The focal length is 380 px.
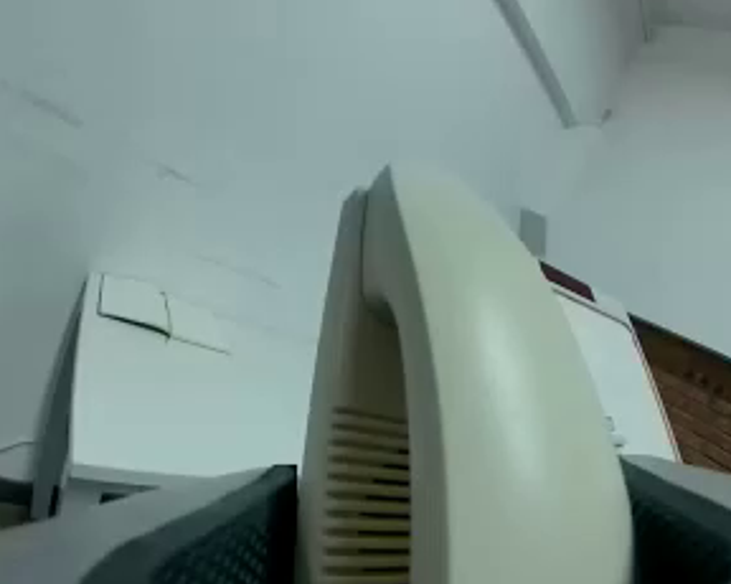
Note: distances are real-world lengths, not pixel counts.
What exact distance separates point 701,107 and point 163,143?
2209mm

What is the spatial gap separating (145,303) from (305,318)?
509 mm

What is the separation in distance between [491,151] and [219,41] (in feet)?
3.416

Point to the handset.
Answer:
(465, 498)

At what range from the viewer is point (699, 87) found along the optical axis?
132.5cm

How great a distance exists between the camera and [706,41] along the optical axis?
4.368 feet

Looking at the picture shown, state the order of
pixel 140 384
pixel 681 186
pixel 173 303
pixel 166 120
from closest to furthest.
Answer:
1. pixel 140 384
2. pixel 166 120
3. pixel 173 303
4. pixel 681 186

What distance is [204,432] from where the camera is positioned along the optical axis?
60.7 centimetres

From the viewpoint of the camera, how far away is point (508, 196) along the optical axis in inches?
61.75

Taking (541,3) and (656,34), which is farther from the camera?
(656,34)

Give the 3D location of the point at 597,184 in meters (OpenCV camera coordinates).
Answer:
(1.094, -0.522, 1.568)

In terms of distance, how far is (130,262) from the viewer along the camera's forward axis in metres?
0.912

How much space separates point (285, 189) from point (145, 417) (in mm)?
701

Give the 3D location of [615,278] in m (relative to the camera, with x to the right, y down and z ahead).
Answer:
(1.067, -0.056, 1.421)

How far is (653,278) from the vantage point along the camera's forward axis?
1.314 meters

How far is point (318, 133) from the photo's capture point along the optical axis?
103.7 centimetres

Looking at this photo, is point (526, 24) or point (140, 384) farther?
point (526, 24)

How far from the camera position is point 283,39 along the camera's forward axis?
882mm
